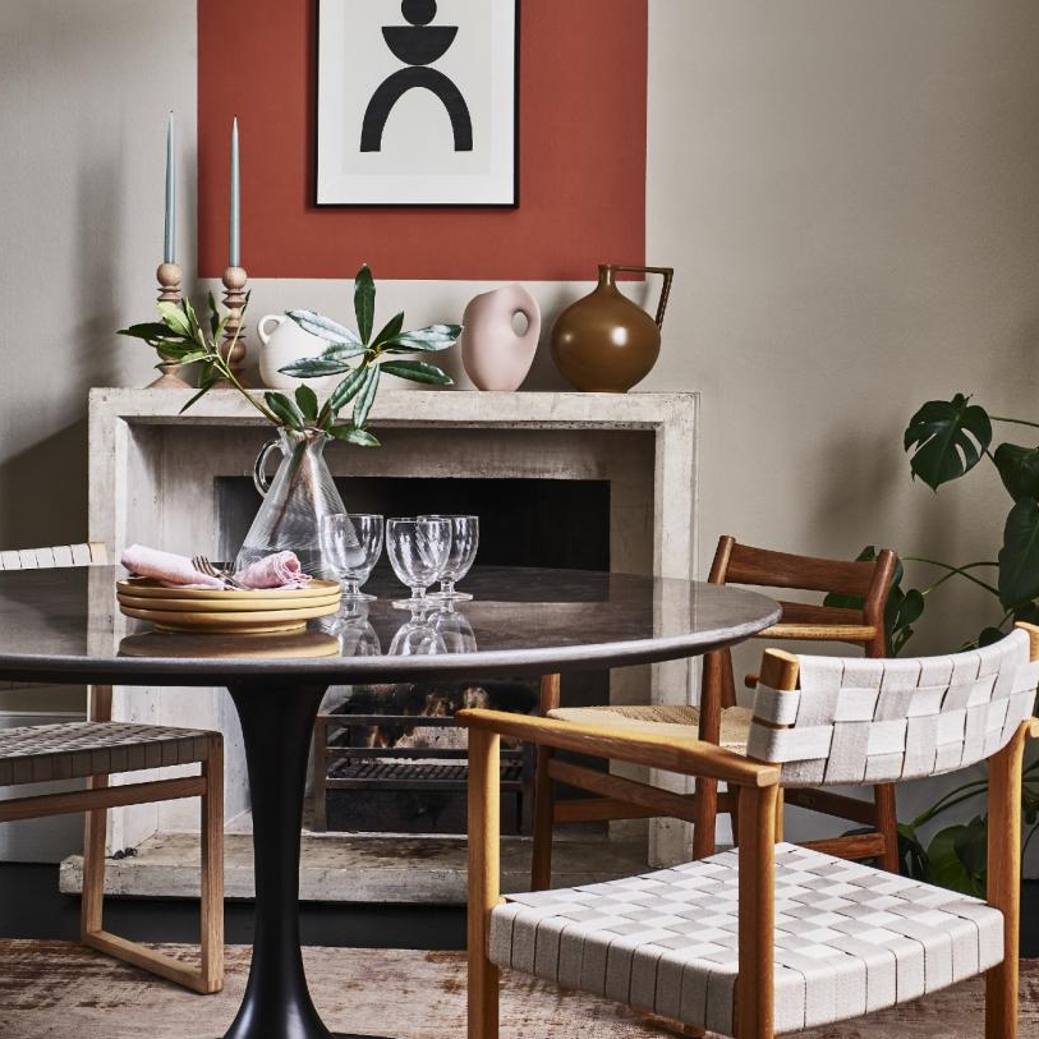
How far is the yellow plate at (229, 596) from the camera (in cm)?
209.8
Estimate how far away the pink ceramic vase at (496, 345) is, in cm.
387.1
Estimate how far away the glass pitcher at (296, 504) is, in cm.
246.5
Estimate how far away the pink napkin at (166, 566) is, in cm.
210.9
